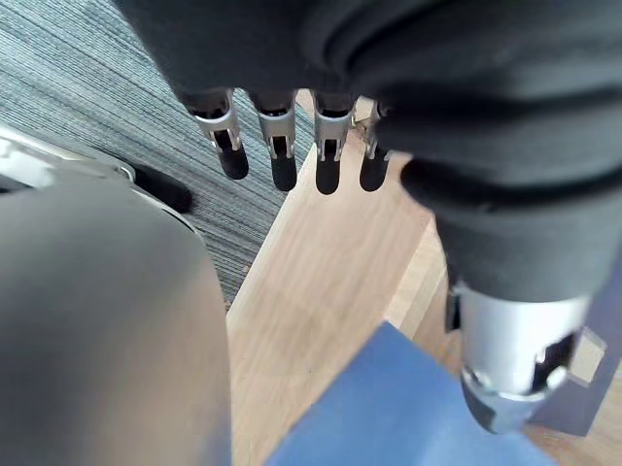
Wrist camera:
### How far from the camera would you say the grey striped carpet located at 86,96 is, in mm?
Somewhere near 479 millimeters.

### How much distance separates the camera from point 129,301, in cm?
Somewhere near 11.4 centimeters.

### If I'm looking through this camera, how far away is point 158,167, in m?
Looks like 0.543 meters.

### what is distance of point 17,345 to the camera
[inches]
I'd estimate 3.2 inches.

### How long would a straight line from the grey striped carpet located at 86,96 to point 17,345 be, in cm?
Estimated: 56.2 centimeters.

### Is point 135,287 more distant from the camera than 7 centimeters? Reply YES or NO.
YES

